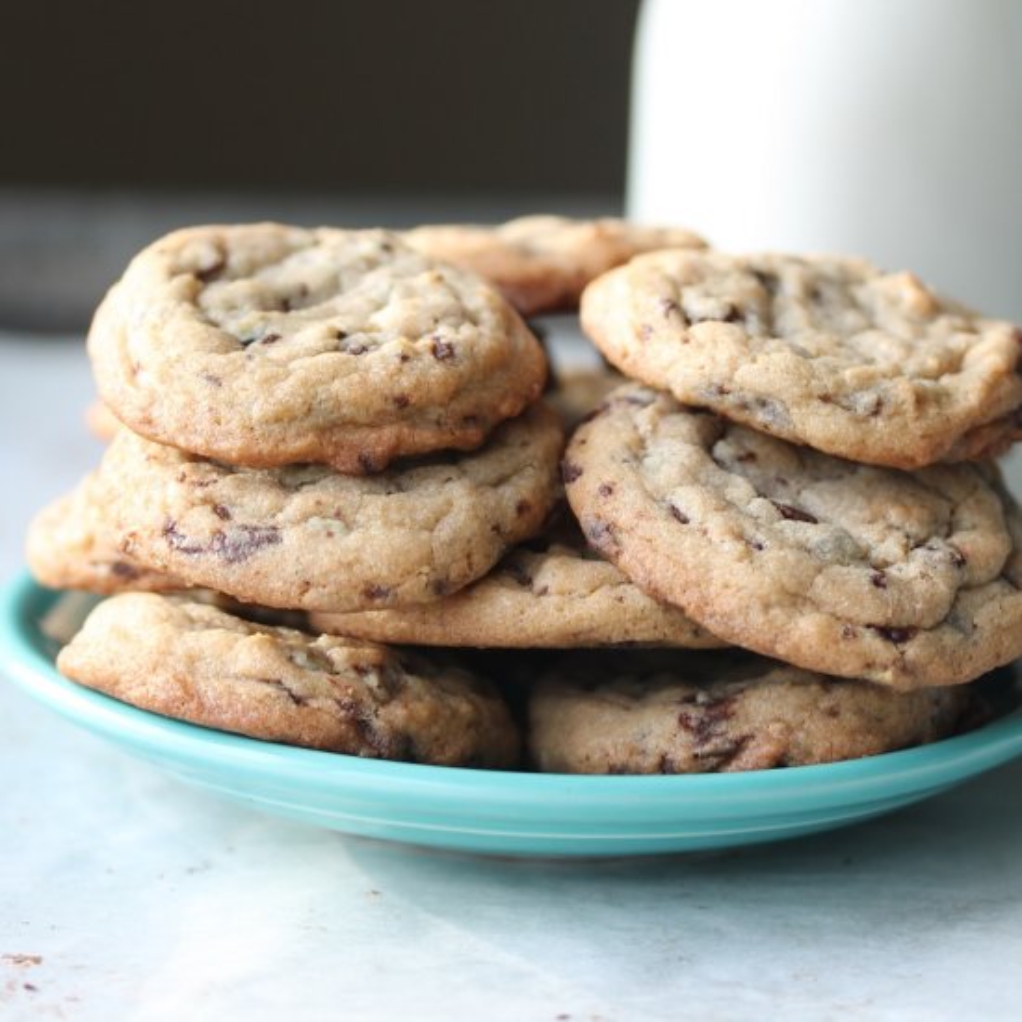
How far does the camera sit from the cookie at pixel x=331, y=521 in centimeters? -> The cookie at pixel x=331, y=521 sits 40.2 centimetres from the camera.
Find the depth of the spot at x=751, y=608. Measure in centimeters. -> The spot at x=751, y=608 appears at a camera distance of 39.0 centimetres.
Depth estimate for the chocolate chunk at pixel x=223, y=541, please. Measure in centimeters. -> From where the picture was taken, the chocolate chunk at pixel x=223, y=541 is about 40.0 centimetres away.
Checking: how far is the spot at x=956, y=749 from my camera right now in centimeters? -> The depth at the spot at x=956, y=749 is 40.4 centimetres.
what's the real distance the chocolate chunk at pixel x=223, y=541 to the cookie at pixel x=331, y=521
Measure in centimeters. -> The chocolate chunk at pixel x=223, y=541 and the cookie at pixel x=331, y=521 are 1.8 centimetres apart.
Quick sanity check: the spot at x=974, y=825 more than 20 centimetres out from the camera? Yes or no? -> yes
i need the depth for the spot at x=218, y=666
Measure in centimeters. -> Along the camera's viewing axis, the spot at x=218, y=666 is 40.1 centimetres out.
